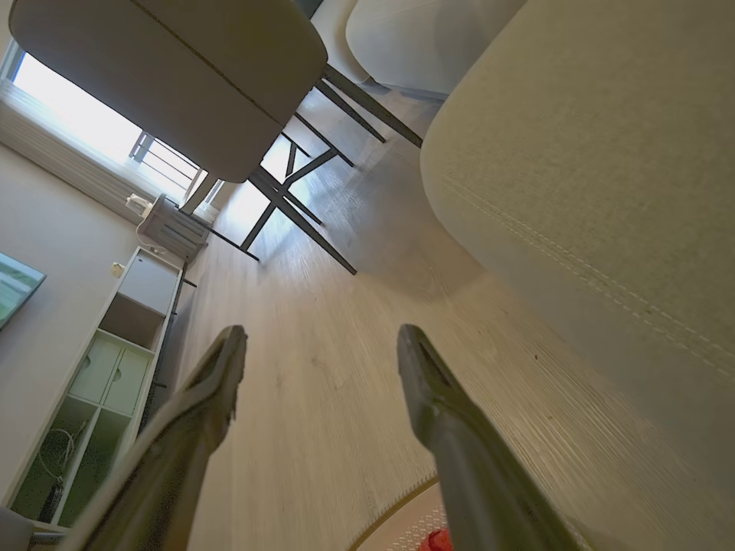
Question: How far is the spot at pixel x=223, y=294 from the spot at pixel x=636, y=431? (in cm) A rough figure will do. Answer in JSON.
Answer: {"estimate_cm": 205}

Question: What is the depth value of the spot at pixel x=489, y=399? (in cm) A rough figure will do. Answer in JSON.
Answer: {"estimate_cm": 61}

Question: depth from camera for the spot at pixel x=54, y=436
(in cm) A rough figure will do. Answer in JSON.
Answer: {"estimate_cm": 152}

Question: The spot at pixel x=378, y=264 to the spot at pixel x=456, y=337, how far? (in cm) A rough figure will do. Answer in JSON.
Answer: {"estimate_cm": 39}

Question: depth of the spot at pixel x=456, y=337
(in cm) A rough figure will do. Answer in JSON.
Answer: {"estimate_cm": 73}

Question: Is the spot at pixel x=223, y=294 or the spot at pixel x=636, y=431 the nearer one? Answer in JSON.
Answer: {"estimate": "spot at pixel x=636, y=431"}

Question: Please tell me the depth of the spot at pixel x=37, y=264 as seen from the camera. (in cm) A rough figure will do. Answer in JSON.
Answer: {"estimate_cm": 244}

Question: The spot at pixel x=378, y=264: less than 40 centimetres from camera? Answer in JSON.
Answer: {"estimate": false}

